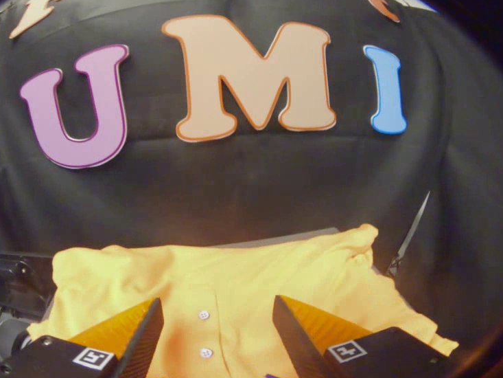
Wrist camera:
which is nearer, the thin pale strip at pixel <405, 245> or the black cloth wall at pixel <214, 187>
A) the thin pale strip
B) the black cloth wall
-> B
Is point <145, 184> more than 0.3 metres from where the picture was taken?
A) No
B) Yes
-> B
Depth reading at point <256, 129>?
A) 0.779 metres
B) 0.411 metres
-> B
